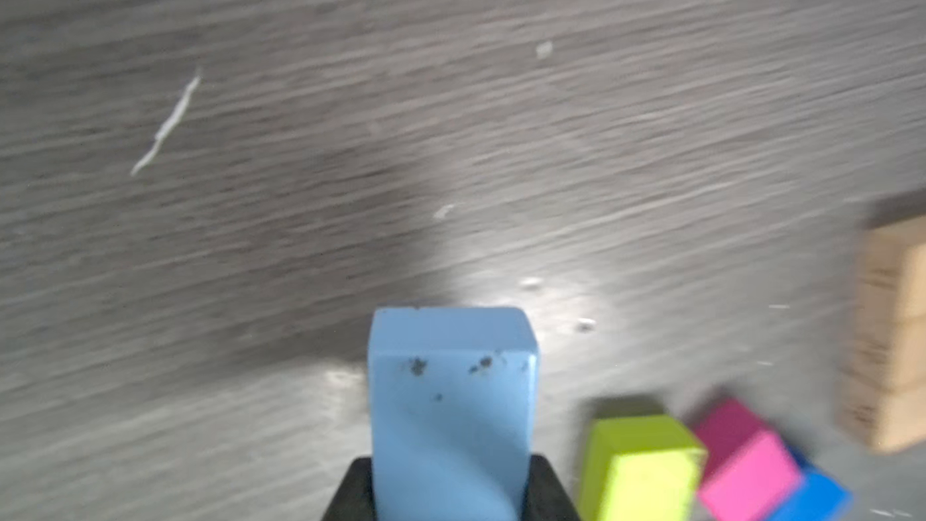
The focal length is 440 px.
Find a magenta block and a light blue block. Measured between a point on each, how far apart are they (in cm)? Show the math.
Magenta block: pixel (750, 482), depth ≈ 14.2 cm
Light blue block: pixel (453, 360), depth ≈ 7.3 cm
Offset across the image ≈ 11.1 cm
Depth offset = 14.2 - 7.3 = 6.9 cm
Straight-line distance = √(offset across the image² + depth offset²) = √(11.1² + 6.9²) = 13.1 cm
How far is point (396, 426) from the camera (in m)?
0.08
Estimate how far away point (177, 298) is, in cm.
10.0
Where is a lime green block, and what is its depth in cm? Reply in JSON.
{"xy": [643, 460], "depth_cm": 12.8}
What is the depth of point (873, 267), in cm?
14.1
